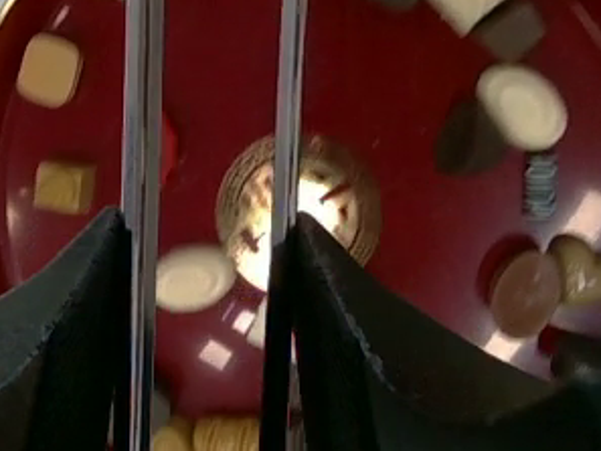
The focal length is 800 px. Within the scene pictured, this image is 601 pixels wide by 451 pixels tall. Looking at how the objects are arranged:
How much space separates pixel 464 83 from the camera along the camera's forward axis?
324 millimetres

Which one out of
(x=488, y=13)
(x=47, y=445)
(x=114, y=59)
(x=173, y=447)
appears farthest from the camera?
(x=173, y=447)

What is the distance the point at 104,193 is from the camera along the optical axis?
34.8 cm

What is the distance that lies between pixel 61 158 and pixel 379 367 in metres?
0.291

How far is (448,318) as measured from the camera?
1.130 feet

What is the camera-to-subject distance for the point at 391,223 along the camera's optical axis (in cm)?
33.8

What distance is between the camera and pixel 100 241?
122 millimetres

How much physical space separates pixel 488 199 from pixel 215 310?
12.6cm

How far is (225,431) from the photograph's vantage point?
1.157ft

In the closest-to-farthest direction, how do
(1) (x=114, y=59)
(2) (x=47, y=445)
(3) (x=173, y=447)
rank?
1. (2) (x=47, y=445)
2. (1) (x=114, y=59)
3. (3) (x=173, y=447)

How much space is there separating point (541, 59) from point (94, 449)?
26.6 cm

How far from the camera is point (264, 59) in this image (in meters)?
0.329

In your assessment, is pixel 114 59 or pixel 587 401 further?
pixel 114 59

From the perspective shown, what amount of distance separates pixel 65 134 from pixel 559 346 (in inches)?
8.76

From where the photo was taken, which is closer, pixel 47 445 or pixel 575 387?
pixel 575 387

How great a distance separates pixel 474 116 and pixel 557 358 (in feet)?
0.329

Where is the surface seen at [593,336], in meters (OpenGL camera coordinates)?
(0.117, -0.044, -0.339)

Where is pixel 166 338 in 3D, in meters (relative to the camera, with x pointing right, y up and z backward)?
(-0.060, -0.050, -0.360)

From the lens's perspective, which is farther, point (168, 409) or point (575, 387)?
point (168, 409)

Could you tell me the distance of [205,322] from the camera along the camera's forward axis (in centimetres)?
35.6

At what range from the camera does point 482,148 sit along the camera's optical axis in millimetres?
315

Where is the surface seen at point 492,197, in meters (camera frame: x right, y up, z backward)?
(0.077, 0.012, -0.332)

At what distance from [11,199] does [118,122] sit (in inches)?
2.50
